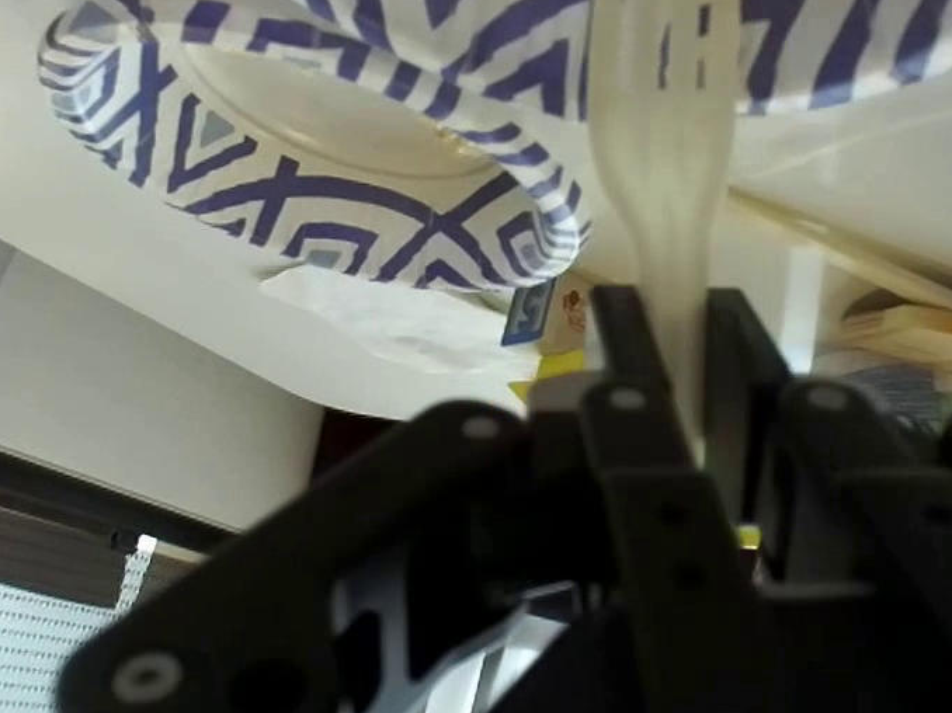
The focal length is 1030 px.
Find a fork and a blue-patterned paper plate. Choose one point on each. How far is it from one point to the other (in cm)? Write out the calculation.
Fork: at (660, 62), depth ≈ 17.4 cm
Blue-patterned paper plate: at (466, 228), depth ≈ 32.2 cm
Difference across the image ≈ 4.2 cm
Depth difference = 32.2 - 17.4 = 14.8 cm
Total distance = √(difference across the image² + depth difference²) = √(4.2² + 14.8²) = 15.4 cm
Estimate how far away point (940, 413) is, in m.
0.369
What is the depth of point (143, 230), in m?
0.493
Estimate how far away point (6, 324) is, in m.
1.033
